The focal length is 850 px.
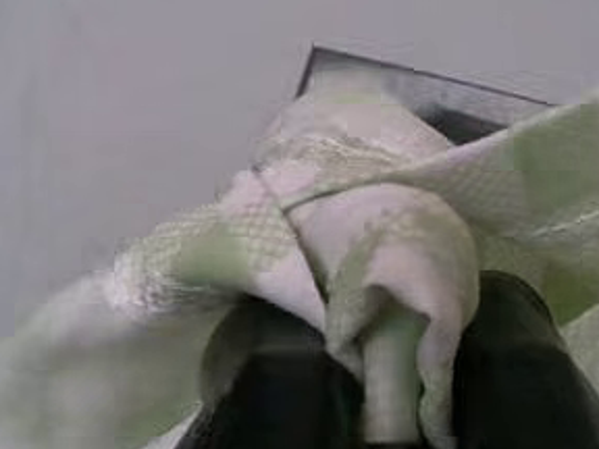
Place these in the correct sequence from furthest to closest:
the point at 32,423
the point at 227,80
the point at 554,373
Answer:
1. the point at 227,80
2. the point at 32,423
3. the point at 554,373

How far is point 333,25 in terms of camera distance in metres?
0.59

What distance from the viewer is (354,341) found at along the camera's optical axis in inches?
2.84

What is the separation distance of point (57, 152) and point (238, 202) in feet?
1.97

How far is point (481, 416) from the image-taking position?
64mm

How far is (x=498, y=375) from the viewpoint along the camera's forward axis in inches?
2.60

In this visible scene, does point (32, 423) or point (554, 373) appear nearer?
point (554, 373)

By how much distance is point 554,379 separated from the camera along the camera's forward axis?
6.6 cm

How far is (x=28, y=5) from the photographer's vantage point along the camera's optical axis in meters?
0.66

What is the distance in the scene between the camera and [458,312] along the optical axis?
0.233ft

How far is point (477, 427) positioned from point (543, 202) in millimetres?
31

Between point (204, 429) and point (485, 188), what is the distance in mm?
39

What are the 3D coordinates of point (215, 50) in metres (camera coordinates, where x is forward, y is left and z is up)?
(0.619, 0.059, 0.124)

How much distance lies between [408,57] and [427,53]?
0.042 ft

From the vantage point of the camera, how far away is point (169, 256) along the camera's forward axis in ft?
0.29

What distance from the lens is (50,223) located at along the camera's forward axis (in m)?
0.67

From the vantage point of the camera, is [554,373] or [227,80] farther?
[227,80]

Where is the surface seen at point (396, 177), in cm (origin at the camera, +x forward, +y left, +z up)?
(8.6, -1.0, 0.5)

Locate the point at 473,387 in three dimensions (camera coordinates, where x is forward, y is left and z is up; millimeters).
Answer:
(67, -14, -13)

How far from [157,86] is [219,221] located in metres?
0.56

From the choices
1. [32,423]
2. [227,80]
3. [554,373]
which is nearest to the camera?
[554,373]

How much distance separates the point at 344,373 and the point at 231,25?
1.864 ft

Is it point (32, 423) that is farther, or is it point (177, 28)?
point (177, 28)
